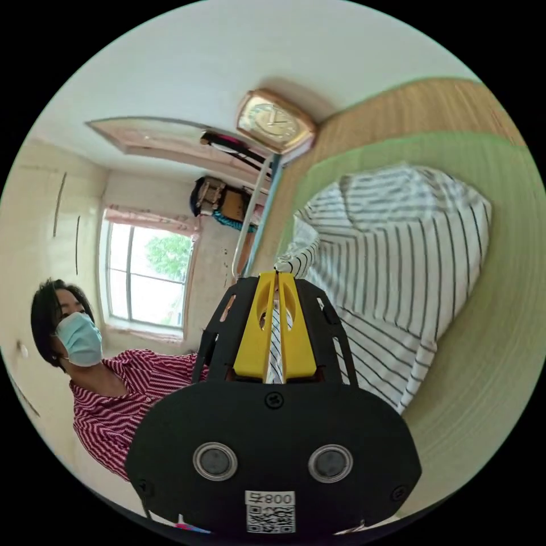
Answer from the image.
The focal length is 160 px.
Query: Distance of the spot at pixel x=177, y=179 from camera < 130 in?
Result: Yes.
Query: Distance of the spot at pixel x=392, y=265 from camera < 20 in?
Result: Yes.
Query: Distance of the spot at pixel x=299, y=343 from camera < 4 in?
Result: Yes.
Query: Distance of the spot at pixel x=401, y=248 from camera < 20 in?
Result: Yes.
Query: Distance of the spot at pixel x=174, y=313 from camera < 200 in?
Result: Yes.
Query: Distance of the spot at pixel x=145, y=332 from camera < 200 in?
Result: Yes.
